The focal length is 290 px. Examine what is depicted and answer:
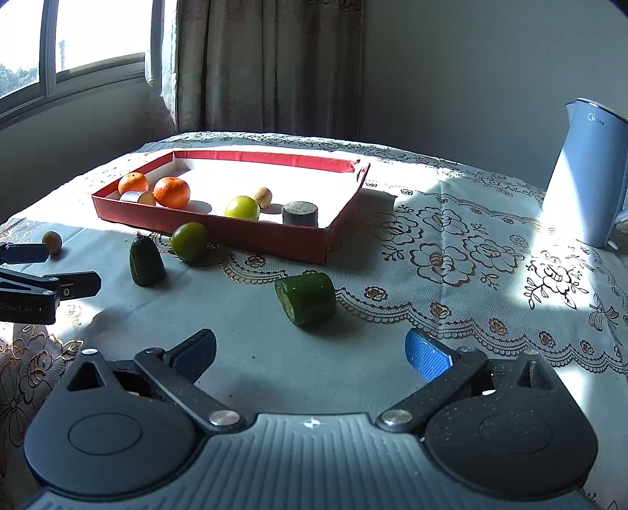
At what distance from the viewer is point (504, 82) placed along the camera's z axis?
0.80 m

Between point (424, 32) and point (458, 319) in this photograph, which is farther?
point (424, 32)

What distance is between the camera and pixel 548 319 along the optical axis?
19.3cm

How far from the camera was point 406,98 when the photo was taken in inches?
42.35

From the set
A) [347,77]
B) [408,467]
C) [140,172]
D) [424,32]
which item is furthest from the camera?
[347,77]

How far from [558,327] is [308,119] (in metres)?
1.13

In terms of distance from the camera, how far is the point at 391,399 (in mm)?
148

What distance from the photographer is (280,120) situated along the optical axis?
963mm

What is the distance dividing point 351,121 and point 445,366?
1.36 metres

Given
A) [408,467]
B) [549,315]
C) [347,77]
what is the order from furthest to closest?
[347,77] > [549,315] > [408,467]

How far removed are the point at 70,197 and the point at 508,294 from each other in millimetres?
643

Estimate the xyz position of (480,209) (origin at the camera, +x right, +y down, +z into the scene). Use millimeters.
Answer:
(243, -74, 366)

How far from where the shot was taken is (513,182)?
1.649ft

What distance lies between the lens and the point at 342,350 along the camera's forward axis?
177 millimetres

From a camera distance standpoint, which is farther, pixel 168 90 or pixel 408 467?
pixel 168 90

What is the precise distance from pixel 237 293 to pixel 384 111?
4.060ft

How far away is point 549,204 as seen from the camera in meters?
0.37

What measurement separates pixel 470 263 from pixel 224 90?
0.83 metres

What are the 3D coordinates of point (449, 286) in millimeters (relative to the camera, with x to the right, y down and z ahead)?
(117, 21, 228)

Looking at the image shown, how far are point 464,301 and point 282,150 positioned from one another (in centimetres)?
44.2

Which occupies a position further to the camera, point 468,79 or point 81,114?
point 468,79

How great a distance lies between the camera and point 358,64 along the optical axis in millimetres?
1103

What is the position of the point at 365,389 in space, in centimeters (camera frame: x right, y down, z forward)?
(3.1, 7.3, 15.3)
